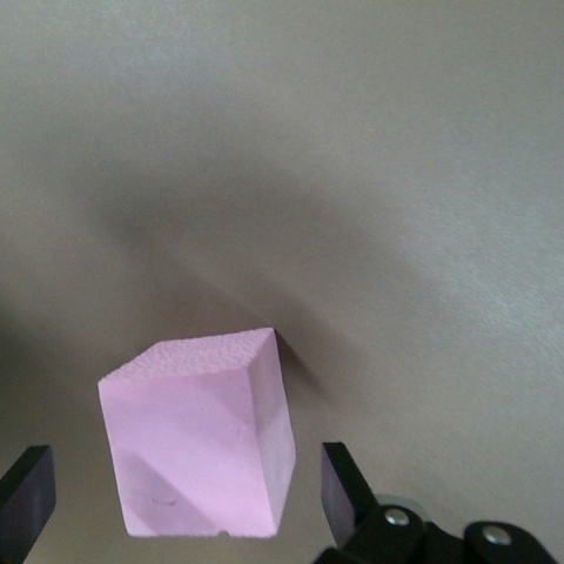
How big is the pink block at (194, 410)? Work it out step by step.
Actual size ≈ 8.0 cm
Opposite edges: (182, 339), (217, 534)
Size in the image = √((217 - 182)² + (534 - 339)²) = 198 px
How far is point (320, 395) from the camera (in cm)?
20.4
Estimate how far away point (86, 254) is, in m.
0.228
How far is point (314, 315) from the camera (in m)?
0.200
